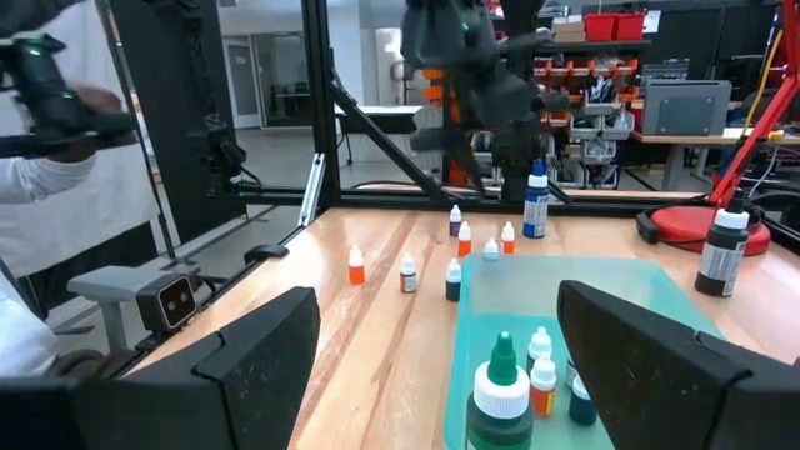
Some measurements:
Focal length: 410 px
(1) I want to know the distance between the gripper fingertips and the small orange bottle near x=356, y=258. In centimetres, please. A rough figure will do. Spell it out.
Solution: Thirty-nine centimetres
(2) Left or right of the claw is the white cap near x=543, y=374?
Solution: Right
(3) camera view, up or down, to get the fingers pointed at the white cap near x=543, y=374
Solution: Down
